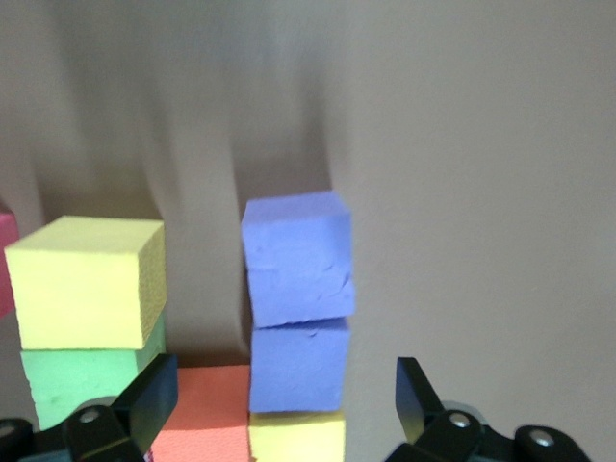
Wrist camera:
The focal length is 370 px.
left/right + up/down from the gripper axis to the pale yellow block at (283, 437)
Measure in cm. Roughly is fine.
left 1 cm, then down 8 cm

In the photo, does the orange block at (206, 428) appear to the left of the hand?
yes

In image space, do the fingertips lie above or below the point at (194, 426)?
above

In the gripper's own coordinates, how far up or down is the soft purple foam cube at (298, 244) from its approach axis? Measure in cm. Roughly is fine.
up 5 cm

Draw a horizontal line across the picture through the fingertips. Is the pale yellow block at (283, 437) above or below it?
below

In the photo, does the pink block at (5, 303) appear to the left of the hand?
yes

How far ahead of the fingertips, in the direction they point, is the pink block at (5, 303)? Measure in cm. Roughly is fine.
7 cm

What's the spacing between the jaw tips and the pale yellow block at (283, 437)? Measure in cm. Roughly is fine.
10 cm

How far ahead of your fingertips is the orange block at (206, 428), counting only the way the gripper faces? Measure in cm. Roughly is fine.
6 cm

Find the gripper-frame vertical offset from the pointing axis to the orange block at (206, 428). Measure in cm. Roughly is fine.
down 7 cm

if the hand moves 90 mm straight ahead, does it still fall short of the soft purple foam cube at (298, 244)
no

